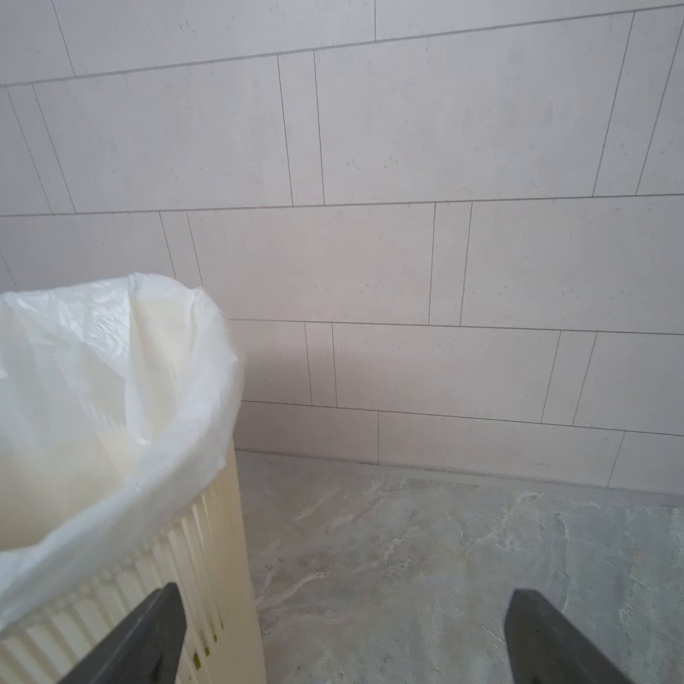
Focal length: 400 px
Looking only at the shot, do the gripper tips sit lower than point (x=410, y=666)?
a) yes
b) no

b

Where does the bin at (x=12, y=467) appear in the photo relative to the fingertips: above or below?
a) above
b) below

a

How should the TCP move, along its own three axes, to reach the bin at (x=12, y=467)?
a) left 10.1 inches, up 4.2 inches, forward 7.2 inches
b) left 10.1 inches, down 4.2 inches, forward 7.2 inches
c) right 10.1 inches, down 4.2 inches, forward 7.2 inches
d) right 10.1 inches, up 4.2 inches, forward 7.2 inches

b

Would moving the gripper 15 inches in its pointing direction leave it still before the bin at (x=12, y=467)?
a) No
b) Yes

a

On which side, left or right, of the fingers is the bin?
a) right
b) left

b

